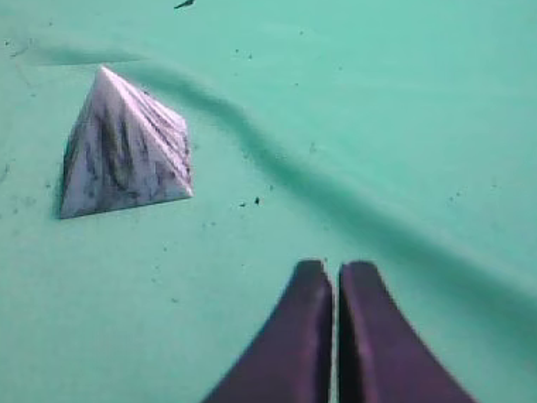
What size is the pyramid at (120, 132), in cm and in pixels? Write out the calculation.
Physical size ≈ 6.2 cm
Edges: (117, 75), (126, 207)
Apparent size = sqrt((126 - 117)^2 + (207 - 75)^2) = 132 px
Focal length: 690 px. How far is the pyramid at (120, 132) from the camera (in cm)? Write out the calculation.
Depth = focal length * physical size / apparent size = 690 * 6.2 / 132 = 32.4 cm
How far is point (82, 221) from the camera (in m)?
0.320
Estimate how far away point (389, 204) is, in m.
0.323
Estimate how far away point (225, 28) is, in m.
0.450
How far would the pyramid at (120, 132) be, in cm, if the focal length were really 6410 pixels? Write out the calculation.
Depth = focal length * physical size / apparent size = 6410 * 6.2 / 132 = 301.1 cm
